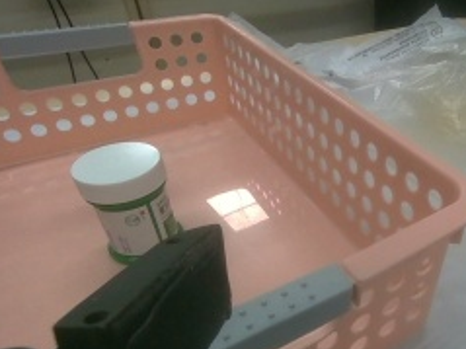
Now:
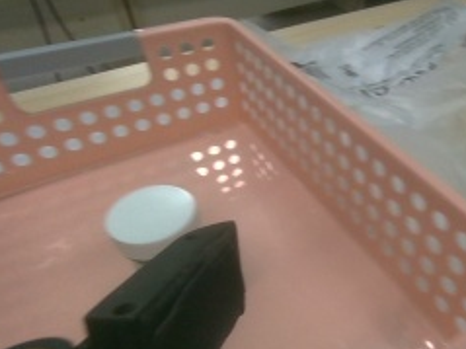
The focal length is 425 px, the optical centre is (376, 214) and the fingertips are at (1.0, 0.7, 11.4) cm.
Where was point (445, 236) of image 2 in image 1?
[396, 182]
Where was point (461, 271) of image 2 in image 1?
[411, 216]
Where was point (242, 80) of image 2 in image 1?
[229, 74]
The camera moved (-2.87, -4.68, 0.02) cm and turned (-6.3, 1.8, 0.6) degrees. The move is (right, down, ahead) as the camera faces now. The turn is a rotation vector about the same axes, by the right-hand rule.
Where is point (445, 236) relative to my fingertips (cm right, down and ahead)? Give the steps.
In image 1: (396, 182)
Lens distortion: small
With the camera's turn undone = (396, 182) rotated by (6.3, -1.8, -0.6) degrees = (382, 134)
Disparity in y = 134 − 236 = -102 px
Pixels from centre = 134 − 214 = -80 px
Depth = (focal length × move down − pixels from centre × move ahead) / disparity = (425 × (-4.68) − (-80) × 0.02) / (-102) = (-1989 − (-1.6)) / (-102) = -1987.4 / (-102) = 19.5 cm
Right of the camera = (x − centre x) × depth / focal length = (445 − 376) × 19.5 / 425 = 3.2 cm
Down from the camera = (y − centre y) × depth / focal length = (236 − 214) × 19.5 / 425 = 1.0 cm
From the fingertips = (right, down, depth) − fingertips = (3.2, 1.0, 19.5) − (1.0, 0.7, 11.4) = (2.2, 0.3, 8.1) cm
Between the fingers? no
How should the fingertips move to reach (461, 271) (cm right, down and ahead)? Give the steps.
In image 1: (411, 216)
Lens distortion: small
With the camera's turn undone = (411, 216) rotated by (6.3, -1.8, -0.6) degrees = (398, 169)
Disparity in y = 169 − 271 = -102 px
Pixels from centre = 169 − 214 = -45 px
Depth = (focal length × move down − pixels from centre × move ahead) / disparity = (425 × (-4.68) − (-45) × 0.02) / (-102) = (-1989 − (-0.9)) / (-102) = -1988.1 / (-102) = 19.5 cm
Right of the camera = (x − centre x) × depth / focal length = (461 − 376) × 19.5 / 425 = 3.9 cm
Down from the camera = (y − centre y) × depth / focal length = (271 − 214) × 19.5 / 425 = 2.6 cm
From the fingertips = (right, down, depth) − fingertips = (3.9, 2.6, 19.5) − (1.0, 0.7, 11.4) = (2.9, 1.9, 8.1) cm
Between the fingers? no
